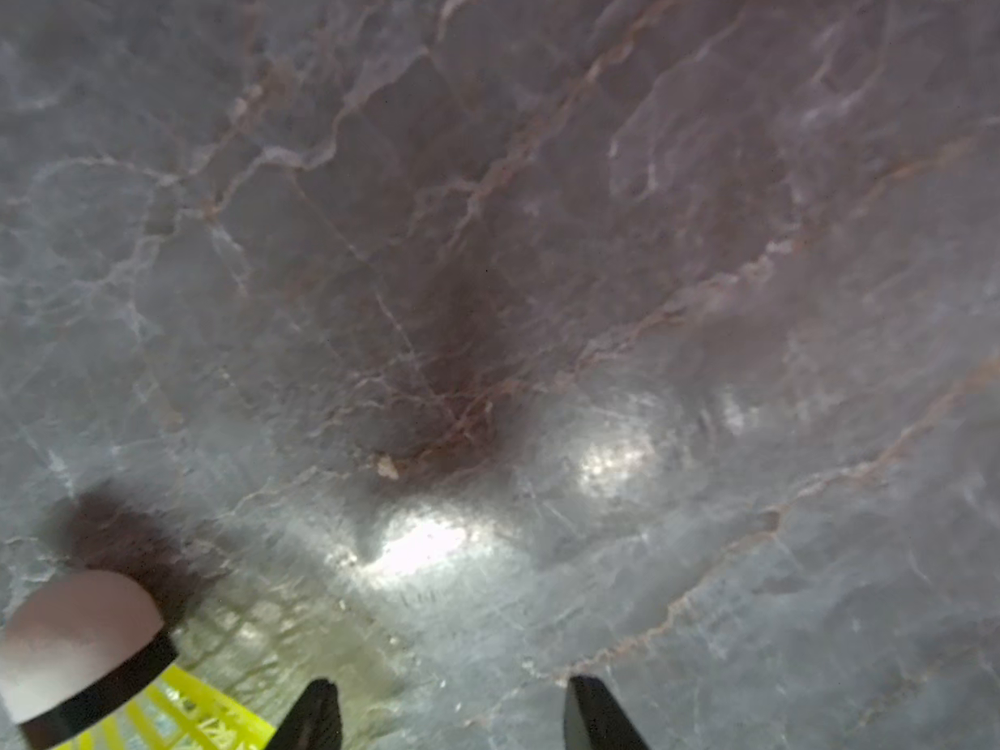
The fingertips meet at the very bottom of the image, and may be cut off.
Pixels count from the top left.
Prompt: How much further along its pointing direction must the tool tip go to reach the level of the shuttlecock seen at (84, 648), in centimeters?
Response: Only counting the approach direction, the shuttlecock seen at (84, 648) is forward of the fingertip plane by 0.8 centimeters.

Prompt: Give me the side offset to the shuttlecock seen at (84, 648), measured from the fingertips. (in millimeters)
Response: The sideways correction needed to align the end effector with the shuttlecock seen at (84, 648) is 68 millimeters to the left.

